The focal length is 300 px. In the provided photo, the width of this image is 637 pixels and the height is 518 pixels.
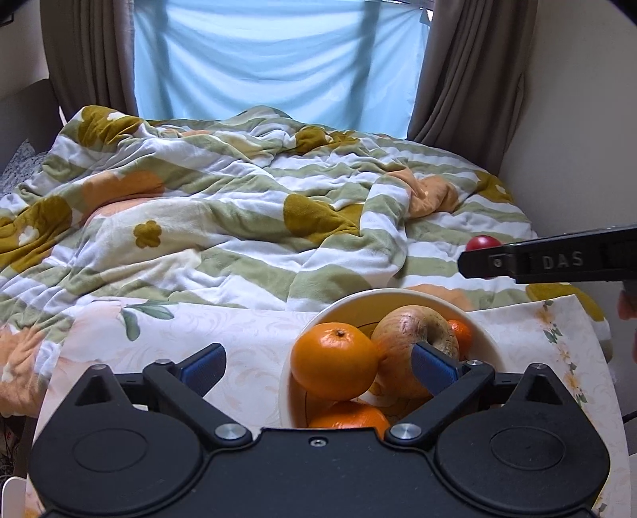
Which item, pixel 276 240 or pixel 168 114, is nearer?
pixel 276 240

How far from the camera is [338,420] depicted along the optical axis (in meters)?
0.163

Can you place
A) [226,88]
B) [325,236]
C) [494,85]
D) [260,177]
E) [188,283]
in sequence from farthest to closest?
[226,88] → [494,85] → [260,177] → [325,236] → [188,283]

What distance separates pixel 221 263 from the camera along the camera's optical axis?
54.1 cm

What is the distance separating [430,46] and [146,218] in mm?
1155

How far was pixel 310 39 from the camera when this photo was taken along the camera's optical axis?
3.053 ft

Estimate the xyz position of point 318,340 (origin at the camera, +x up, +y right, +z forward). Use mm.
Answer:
(-39, 0, 180)

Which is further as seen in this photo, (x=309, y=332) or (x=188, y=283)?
(x=188, y=283)

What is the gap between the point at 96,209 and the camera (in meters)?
0.578

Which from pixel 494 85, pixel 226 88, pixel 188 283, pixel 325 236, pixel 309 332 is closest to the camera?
pixel 309 332

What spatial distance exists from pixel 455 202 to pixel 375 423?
752 millimetres

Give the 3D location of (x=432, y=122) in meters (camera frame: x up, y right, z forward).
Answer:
(0.657, 0.480, 1.061)

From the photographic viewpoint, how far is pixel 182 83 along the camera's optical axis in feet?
3.343

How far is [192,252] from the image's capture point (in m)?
0.546

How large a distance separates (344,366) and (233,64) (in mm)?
1318

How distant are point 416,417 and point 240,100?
137.9cm

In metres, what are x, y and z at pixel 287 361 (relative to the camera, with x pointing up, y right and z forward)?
(-0.059, -0.022, 0.204)

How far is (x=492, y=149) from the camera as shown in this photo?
1047 mm

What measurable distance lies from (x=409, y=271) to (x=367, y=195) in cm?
24.3

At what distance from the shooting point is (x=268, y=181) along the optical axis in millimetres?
644

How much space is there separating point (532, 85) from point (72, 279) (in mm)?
1577

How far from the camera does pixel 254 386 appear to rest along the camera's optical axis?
220 millimetres

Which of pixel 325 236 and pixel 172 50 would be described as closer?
pixel 325 236
